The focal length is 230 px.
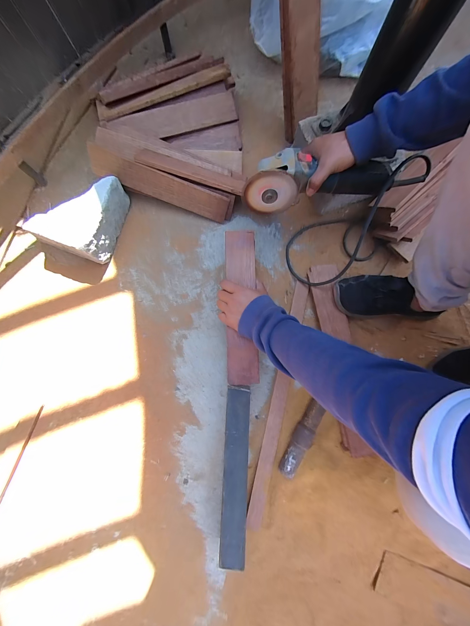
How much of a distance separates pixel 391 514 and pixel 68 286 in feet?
2.924

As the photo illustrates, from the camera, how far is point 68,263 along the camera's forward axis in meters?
0.599

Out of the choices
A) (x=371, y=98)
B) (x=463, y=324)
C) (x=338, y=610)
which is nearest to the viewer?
(x=371, y=98)

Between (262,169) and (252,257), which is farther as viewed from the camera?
(252,257)

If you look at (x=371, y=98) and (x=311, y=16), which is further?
(x=311, y=16)

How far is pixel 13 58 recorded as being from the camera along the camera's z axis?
24.90 inches

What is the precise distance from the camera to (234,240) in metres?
0.517

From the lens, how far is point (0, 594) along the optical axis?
18.48 inches

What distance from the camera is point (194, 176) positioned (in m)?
0.536

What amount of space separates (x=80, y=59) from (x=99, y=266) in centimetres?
70.4

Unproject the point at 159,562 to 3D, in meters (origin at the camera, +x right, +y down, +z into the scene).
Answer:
(-0.155, 0.512, 0.471)

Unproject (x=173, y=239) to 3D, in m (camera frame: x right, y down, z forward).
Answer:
(-0.161, -0.194, 0.604)

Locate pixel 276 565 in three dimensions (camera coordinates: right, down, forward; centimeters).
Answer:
(8.5, 51.9, 47.1)

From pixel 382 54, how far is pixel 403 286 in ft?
1.279

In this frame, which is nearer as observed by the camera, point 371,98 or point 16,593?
point 371,98

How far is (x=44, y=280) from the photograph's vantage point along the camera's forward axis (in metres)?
0.597

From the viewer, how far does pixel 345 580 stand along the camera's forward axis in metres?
0.457

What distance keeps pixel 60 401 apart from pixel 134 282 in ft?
1.071

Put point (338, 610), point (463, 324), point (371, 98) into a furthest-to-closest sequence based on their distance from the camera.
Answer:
point (463, 324)
point (338, 610)
point (371, 98)

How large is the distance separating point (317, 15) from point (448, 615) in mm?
1211

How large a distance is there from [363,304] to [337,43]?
27.50 inches

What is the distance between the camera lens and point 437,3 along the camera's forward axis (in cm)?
29.8

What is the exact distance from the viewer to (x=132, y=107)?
592mm
